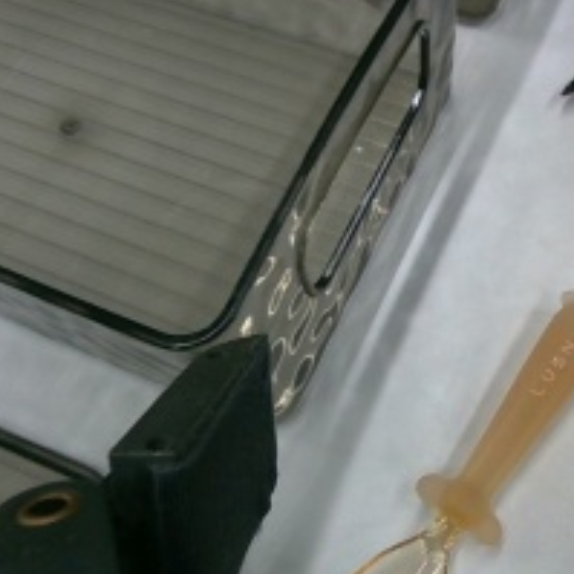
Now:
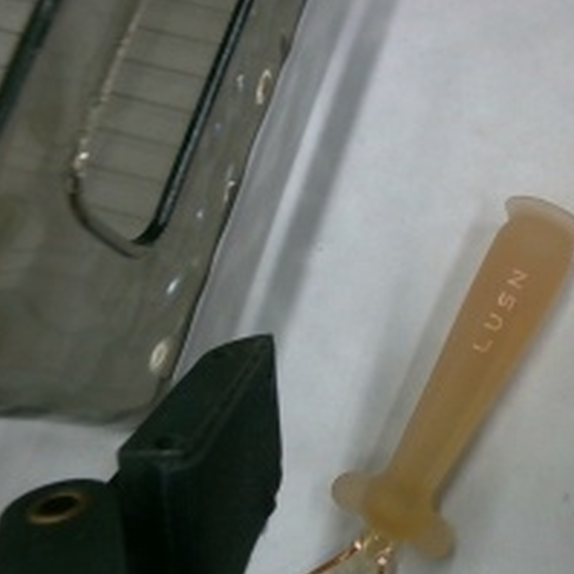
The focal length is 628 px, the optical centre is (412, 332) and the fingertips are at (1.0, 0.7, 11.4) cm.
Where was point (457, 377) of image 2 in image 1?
[517, 414]
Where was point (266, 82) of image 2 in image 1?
[396, 191]
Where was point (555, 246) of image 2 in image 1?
out of view
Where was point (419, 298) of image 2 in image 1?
[490, 357]
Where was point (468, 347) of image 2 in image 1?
[528, 391]
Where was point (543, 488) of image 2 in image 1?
[572, 508]
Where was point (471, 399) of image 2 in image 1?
[526, 431]
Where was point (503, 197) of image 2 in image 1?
[559, 291]
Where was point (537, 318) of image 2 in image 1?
out of view
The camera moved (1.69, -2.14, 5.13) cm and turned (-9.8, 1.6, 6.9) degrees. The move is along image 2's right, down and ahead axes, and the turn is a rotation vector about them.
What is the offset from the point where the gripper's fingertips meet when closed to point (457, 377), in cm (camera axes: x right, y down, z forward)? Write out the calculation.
In image 1: (517, 414)
Lens distortion: small
With the camera's turn undone = (517, 414) rotated by (9.8, -1.6, -6.9) degrees = (501, 294)
Disparity in y = 294 - 377 = -83 px
Pixels from centre = 294 - 332 = -38 px
Depth = (focal length * move down - pixels from centre * move ahead) / disparity = (628 * (-2.14) - (-38) * 5.13) / (-83) = (-1343.92 - (-194.94)) / (-83) = -1148.98 / (-83) = 13.8 cm
Right of the camera = (x - centre x) * depth / focal length = (457 - 412) * 13.8 / 628 = 1.0 cm
Down from the camera = (y - centre y) * depth / focal length = (377 - 332) * 13.8 / 628 = 1.0 cm
From the fingertips = (right, down, depth) - fingertips = (1.0, 1.0, 13.8) - (1.0, 0.7, 11.4) = (0.0, 0.3, 2.4) cm
Between the fingers? no
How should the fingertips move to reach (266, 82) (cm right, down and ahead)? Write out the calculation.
In image 1: (396, 191)
Lens distortion: small
With the camera's turn undone = (396, 191) rotated by (9.8, -1.6, -6.9) degrees = (353, 77)
Disparity in x = 353 - 266 = 87 px
Pixels from centre = 353 - 412 = -59 px
Depth = (focal length * move right - pixels from centre * move ahead) / disparity = (628 * 1.69 - (-59) * 5.13) / 87 = (1061.32 - (-302.67)) / 87 = 1363.99 / 87 = 15.7 cm
Right of the camera = (x - centre x) * depth / focal length = (266 - 412) * 15.7 / 628 = -3.6 cm
Down from the camera = (y - centre y) * depth / focal length = (82 - 332) * 15.7 / 628 = -6.2 cm
From the fingertips = (right, down, depth) - fingertips = (-3.6, -6.2, 15.7) - (1.0, 0.7, 11.4) = (-4.6, -6.9, 4.3) cm
Between the fingers? no
